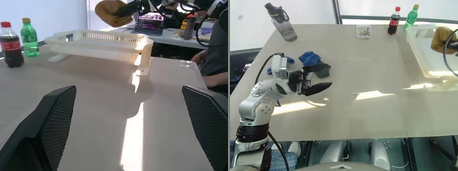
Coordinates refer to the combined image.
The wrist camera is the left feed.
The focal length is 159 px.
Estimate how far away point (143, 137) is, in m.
0.284
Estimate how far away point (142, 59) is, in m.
0.568
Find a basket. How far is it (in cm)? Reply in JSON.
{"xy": [103, 38], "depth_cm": 72.5}
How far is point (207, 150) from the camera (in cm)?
7.5
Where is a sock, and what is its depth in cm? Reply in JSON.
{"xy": [114, 12], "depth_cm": 46.9}
